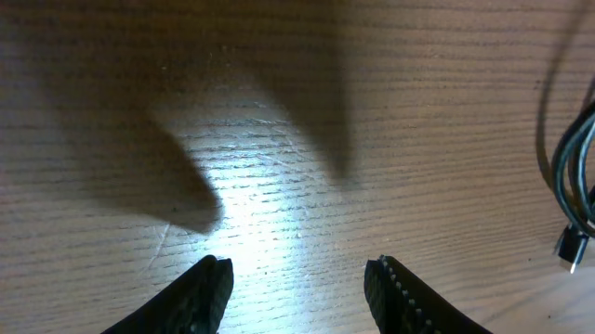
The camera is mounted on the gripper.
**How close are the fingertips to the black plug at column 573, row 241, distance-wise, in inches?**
7.4 in.

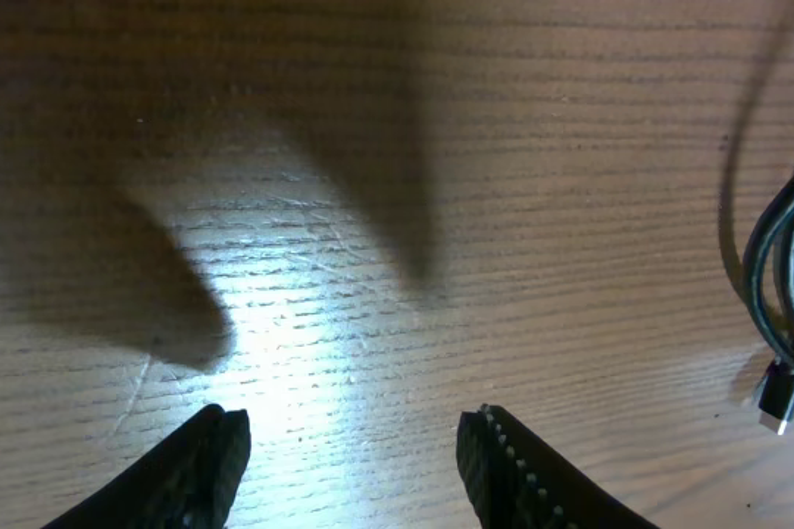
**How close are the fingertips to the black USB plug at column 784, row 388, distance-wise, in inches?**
7.2 in.

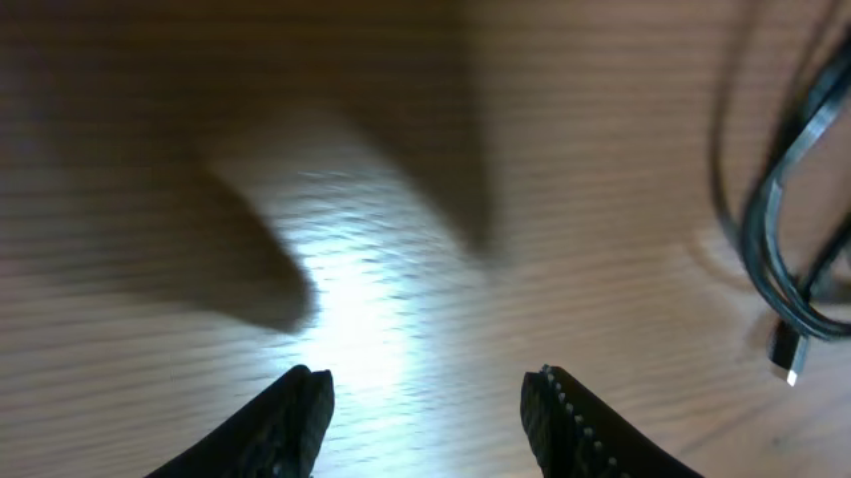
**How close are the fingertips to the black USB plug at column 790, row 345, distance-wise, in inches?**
7.1 in.

